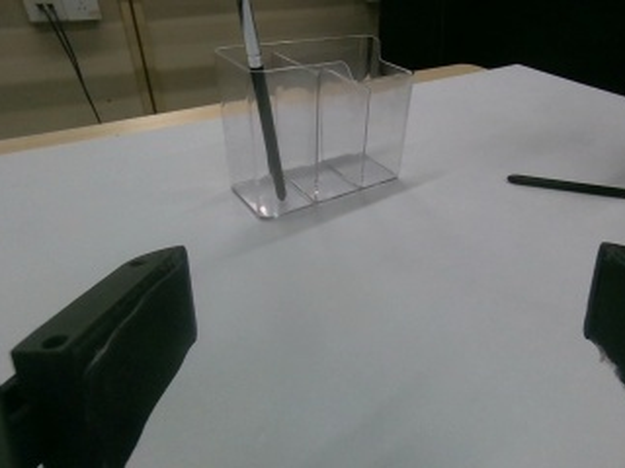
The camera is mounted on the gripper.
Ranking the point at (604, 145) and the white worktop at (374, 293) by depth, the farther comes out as the point at (604, 145).
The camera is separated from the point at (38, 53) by 1203 mm.
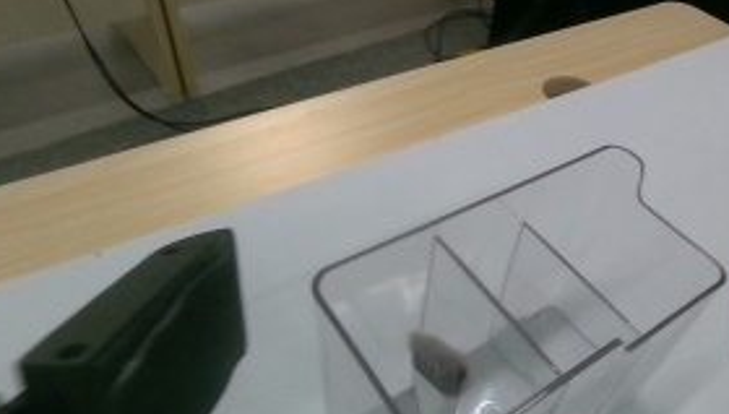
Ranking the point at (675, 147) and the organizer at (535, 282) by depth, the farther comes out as the point at (675, 147).
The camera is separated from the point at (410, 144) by 393 mm.
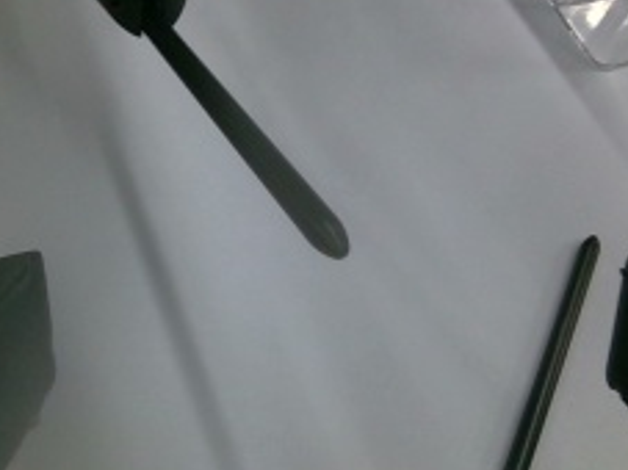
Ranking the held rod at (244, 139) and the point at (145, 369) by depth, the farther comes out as the point at (145, 369).
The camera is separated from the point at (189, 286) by 224 mm.
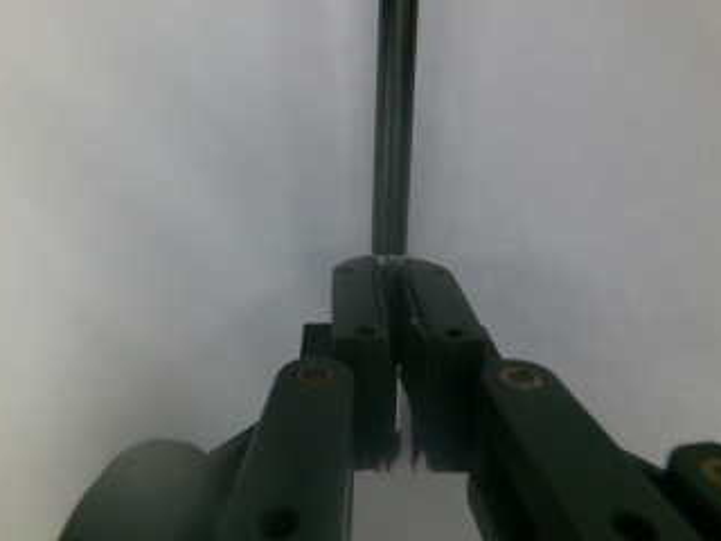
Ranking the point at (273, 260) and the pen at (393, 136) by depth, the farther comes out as the point at (273, 260).
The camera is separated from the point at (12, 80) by 112 mm.
